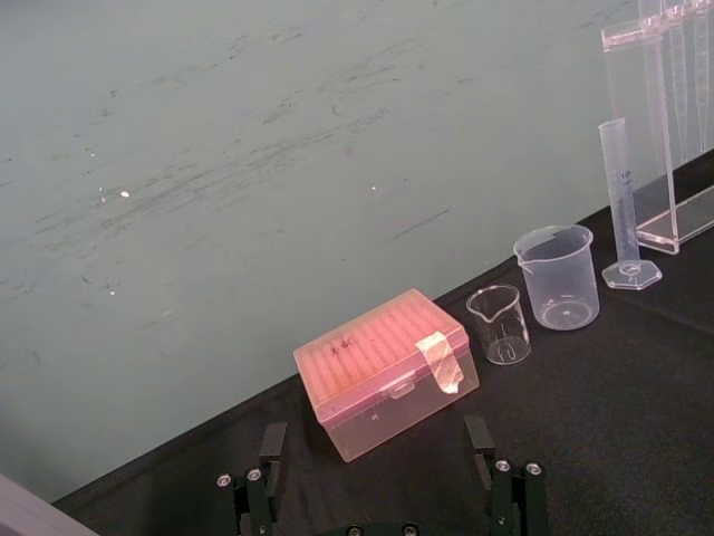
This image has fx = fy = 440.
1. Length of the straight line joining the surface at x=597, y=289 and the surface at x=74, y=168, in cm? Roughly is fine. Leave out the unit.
60
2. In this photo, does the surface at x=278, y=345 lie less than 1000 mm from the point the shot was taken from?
yes
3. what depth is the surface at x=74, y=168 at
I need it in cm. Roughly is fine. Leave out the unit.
55
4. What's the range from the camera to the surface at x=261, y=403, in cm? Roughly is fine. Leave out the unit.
46
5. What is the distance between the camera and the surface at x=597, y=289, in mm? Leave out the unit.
362
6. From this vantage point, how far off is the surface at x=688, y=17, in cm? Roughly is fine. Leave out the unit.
30
